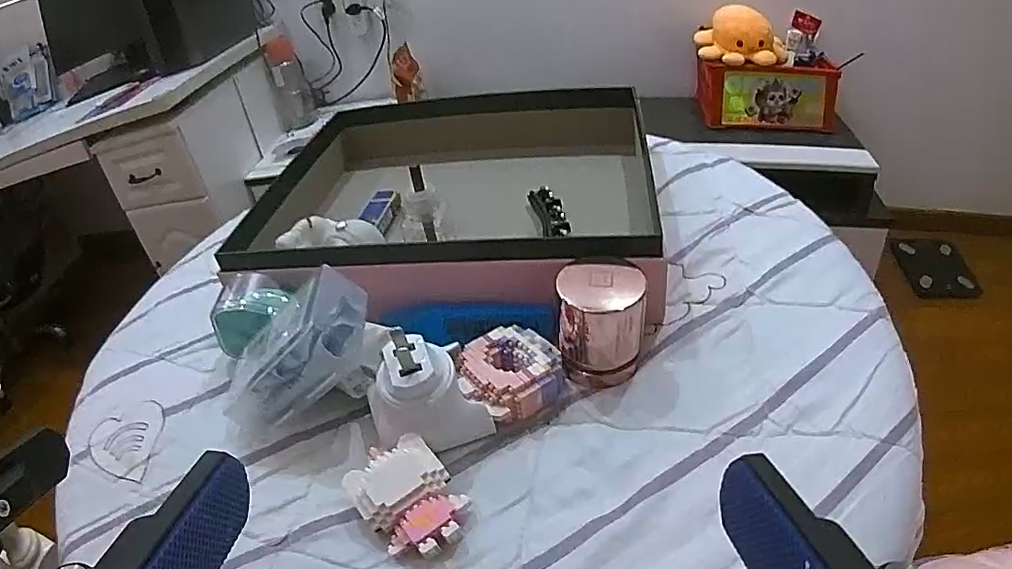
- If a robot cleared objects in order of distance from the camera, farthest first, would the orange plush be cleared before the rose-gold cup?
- Yes
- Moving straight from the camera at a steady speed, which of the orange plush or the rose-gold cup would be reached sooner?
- The rose-gold cup
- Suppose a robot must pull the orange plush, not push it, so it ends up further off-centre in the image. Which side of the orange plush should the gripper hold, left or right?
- Right
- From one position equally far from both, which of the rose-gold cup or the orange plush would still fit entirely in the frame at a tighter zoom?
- The rose-gold cup
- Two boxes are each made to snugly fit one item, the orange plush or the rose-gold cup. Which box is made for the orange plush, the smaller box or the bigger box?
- The bigger box
